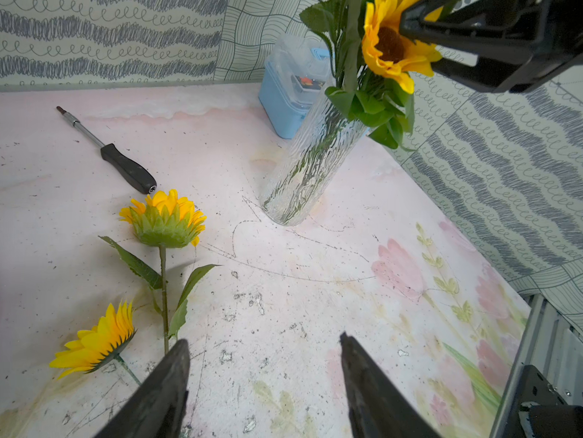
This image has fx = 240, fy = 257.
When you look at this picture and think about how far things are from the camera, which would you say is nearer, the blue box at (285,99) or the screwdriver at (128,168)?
The screwdriver
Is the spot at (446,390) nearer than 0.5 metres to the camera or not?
Yep
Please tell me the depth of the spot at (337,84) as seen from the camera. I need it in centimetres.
Roughly 24.9 centimetres
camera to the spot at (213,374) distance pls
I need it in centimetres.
Roughly 25.3 centimetres
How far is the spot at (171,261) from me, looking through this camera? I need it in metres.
Roughly 0.289 metres
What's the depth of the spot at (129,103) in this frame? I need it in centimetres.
Roughly 38.1 centimetres
